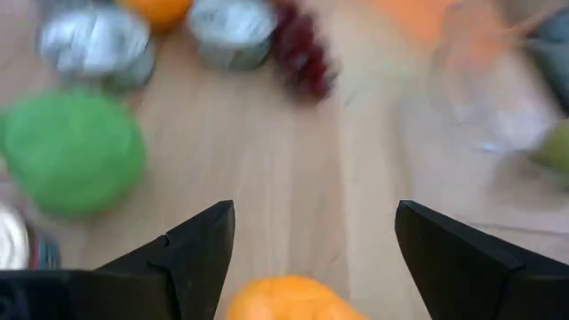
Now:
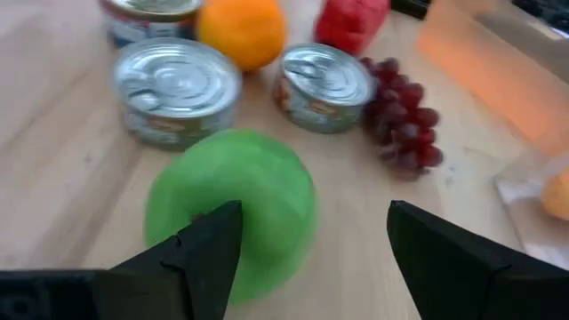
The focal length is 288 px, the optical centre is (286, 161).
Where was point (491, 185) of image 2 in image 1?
[392, 102]
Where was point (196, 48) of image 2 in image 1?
[112, 10]
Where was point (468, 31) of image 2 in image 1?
out of view
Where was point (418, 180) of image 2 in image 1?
[318, 103]
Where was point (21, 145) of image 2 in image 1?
out of view
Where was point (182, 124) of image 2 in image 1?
[101, 74]
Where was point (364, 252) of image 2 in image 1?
[259, 160]
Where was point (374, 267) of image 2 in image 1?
[267, 170]
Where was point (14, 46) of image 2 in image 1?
out of view
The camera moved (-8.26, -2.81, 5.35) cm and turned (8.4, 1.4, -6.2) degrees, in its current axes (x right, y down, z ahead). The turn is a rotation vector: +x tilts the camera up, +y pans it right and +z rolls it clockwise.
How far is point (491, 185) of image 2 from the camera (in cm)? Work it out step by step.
Match in image 1: (392, 102)
Lens distortion: small
Corrected for the turn = (392, 102) rotated by (-8.4, -1.4, 6.2) degrees = (386, 156)
Disparity in x = 386 − 491 = -105 px
Pixels from centre = 386 − 286 = 100 px
Depth = (focal length × move right − pixels from centre × move ahead) ÷ disparity = (288 × (-8.26) − 100 × 5.35) ÷ (-105) = (-2378.88 − 535) ÷ (-105) = -2913.88 ÷ (-105) = 27.8 cm
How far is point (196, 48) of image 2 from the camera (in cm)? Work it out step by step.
Match in image 1: (112, 10)
Lens distortion: small
Corrected for the turn = (112, 10) rotated by (-8.4, -1.4, 6.2) degrees = (129, 42)
Disparity in x = 129 − 196 = -67 px
Pixels from centre = 129 − 286 = -157 px
Depth = (focal length × move right − pixels from centre × move ahead) ÷ disparity = (288 × (-8.26) − (-157) × 5.35) ÷ (-67) = (-2378.88 − (-839.95)) ÷ (-67) = -1538.93 ÷ (-67) = 23.0 cm
